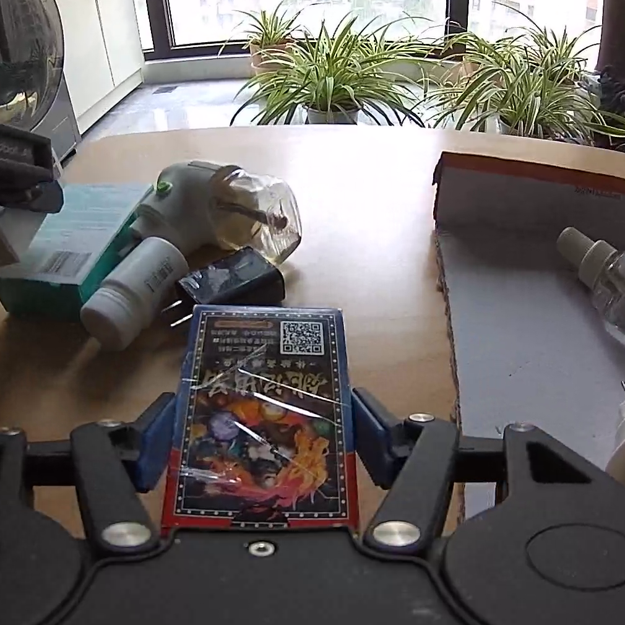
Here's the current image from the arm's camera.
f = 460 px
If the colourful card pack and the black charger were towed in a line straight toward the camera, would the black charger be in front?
no
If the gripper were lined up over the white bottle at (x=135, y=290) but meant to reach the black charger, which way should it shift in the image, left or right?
right
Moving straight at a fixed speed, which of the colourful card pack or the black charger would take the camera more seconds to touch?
the black charger
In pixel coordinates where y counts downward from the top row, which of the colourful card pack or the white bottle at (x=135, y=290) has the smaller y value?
the white bottle
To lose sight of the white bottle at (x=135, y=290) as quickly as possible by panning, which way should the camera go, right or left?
right
